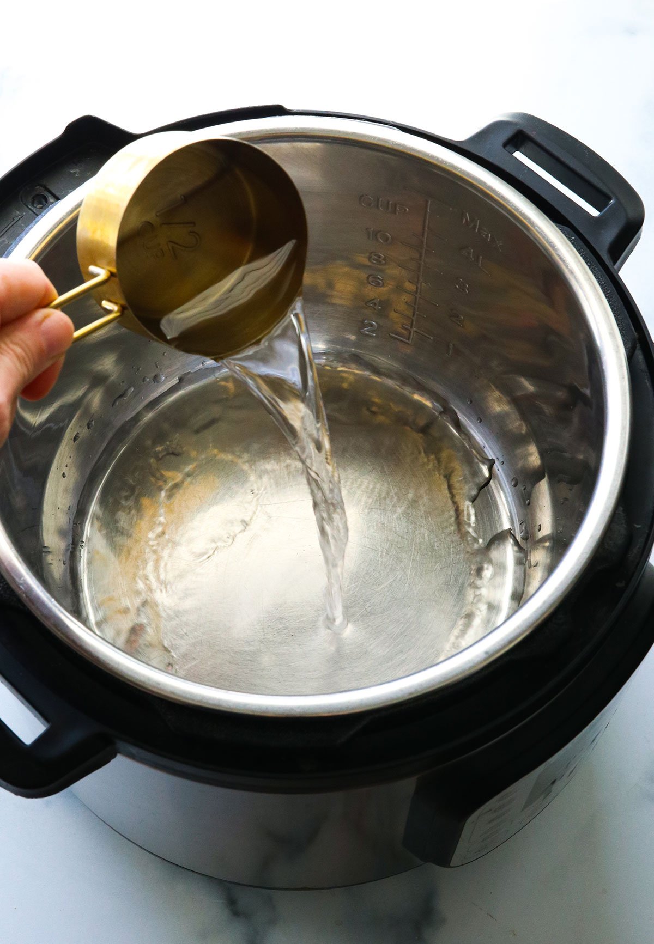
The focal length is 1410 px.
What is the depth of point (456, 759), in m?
0.43
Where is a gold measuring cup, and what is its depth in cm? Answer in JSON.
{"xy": [192, 243], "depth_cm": 47.9}
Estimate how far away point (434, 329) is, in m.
0.63
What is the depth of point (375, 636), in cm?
57.4
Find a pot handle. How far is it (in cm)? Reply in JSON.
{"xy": [570, 172], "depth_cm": 53.2}
